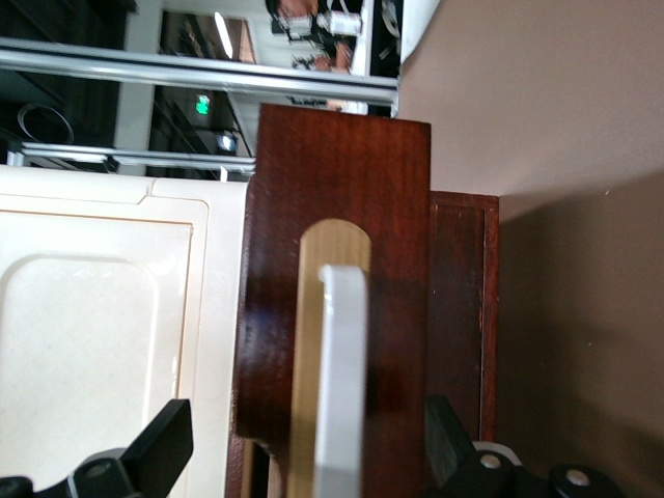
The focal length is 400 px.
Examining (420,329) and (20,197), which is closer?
(420,329)

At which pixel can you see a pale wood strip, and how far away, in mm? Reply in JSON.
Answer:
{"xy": [307, 358], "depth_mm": 157}

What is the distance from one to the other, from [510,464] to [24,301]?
1.117ft

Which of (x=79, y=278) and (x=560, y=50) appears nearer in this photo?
(x=560, y=50)

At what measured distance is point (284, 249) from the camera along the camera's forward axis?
164 mm

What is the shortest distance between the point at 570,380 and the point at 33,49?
1.013m

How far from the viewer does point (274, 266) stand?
0.163 m

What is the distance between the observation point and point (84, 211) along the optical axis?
1.004ft

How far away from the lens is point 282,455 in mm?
155

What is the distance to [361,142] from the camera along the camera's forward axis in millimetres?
173

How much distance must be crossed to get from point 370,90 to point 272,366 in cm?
71.4

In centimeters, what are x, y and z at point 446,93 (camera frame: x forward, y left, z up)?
(45.7, -12.7, 18.3)

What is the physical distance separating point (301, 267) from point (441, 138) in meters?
0.364

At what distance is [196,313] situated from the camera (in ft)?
1.016

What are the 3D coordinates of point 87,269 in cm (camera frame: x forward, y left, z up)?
(30.5, 18.9, -1.1)

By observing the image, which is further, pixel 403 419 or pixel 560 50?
pixel 560 50

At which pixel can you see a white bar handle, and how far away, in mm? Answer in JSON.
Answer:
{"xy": [342, 385], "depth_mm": 130}

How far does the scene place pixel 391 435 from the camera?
6.48 inches

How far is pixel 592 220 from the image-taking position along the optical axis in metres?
0.216
